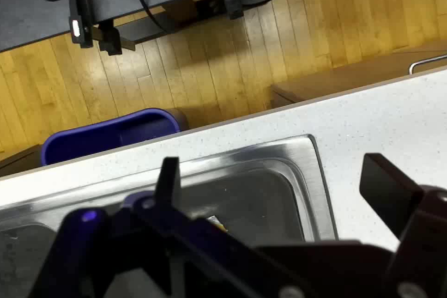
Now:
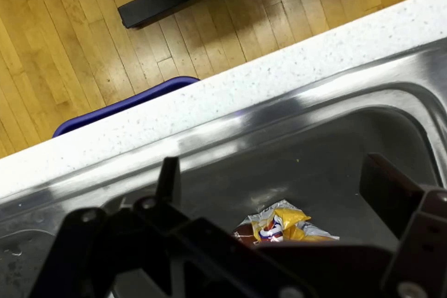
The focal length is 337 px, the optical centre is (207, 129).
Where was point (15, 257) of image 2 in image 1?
[12, 240]
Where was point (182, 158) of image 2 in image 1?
[142, 188]
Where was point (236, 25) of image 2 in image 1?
[208, 55]
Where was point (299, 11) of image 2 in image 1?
[262, 49]
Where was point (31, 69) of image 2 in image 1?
[22, 70]
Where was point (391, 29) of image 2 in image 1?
[275, 125]
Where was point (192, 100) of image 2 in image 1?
[153, 152]
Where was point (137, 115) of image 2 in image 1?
[116, 158]
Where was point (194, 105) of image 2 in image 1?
[154, 156]
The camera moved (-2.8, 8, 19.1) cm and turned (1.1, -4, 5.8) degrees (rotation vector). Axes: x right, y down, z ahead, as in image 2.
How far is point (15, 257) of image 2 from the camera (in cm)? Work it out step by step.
In image 1: (12, 240)
Lens distortion: small
Corrected for the turn = (12, 240) rotated by (-1.1, 4, -5.8) degrees = (53, 261)
Disparity in x = 53 - 15 = 38 px
Pixels from centre = 53 - 207 = -154 px
Depth = (focal length * move right - pixels from centre * move ahead) / disparity = (337 * (-2.8) - (-154) * 19.1) / 38 = (-943.6 - (-2941.4)) / 38 = 1997.8 / 38 = 52.6 cm
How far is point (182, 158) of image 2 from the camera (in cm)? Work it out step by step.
In image 1: (142, 188)
Lens distortion: small
Corrected for the turn = (142, 188) rotated by (-1.1, 4, -5.8) degrees = (172, 199)
Disparity in y = 199 - 158 = 41 px
Pixels from centre = 199 - 129 = 70 px
Depth = (focal length * move down - pixels from centre * move ahead) / disparity = (337 * 8 - 70 * 19.1) / 41 = (2696 - 1337) / 41 = 1359 / 41 = 33.1 cm
